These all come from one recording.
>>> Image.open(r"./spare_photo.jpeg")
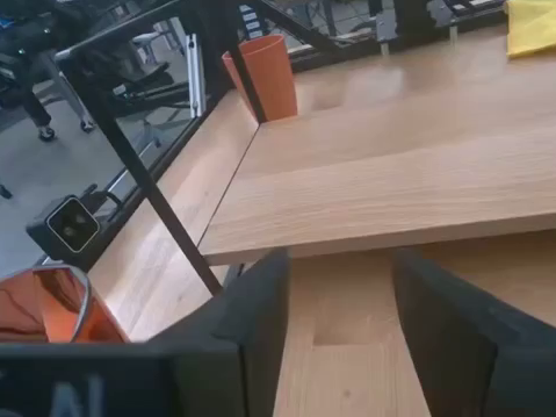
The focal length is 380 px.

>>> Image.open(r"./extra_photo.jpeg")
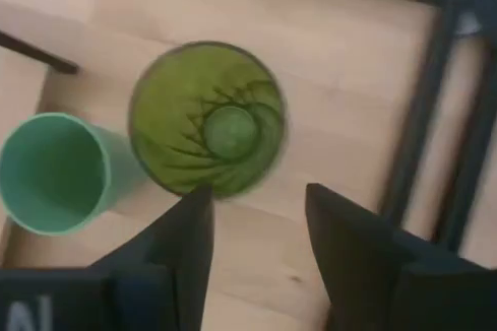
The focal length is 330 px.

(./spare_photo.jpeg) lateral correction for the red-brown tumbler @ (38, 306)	left
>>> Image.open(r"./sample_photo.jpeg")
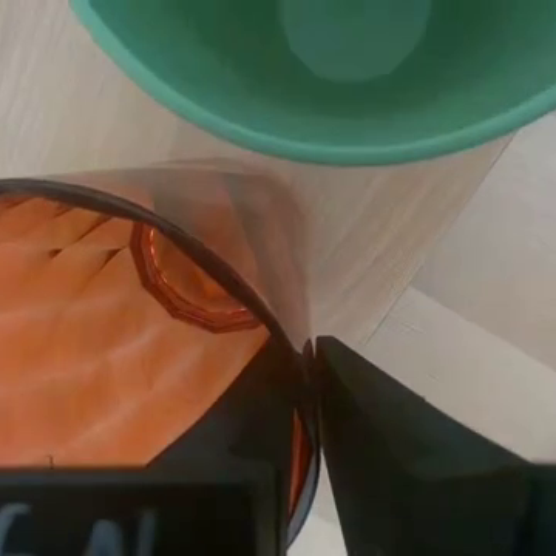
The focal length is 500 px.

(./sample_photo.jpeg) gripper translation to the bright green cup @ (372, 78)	right 27 mm / up 61 mm / forward 92 mm
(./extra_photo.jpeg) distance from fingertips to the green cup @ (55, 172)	244 mm
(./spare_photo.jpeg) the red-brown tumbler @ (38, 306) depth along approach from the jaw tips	39 mm
